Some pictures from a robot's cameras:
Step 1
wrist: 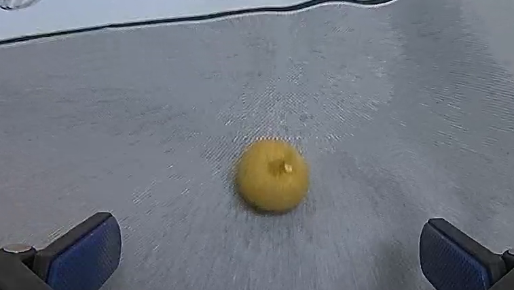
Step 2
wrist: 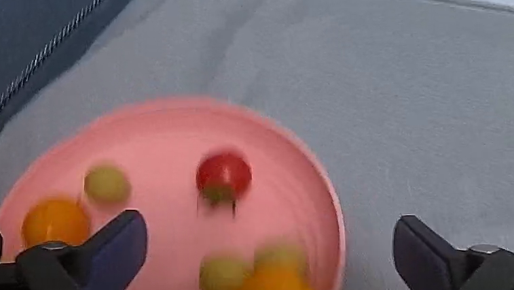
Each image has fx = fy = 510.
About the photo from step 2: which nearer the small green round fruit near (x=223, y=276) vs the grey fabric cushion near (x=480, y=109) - The small green round fruit
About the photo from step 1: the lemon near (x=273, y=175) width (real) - 0.027 m
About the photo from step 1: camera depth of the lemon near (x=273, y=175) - 0.175 m
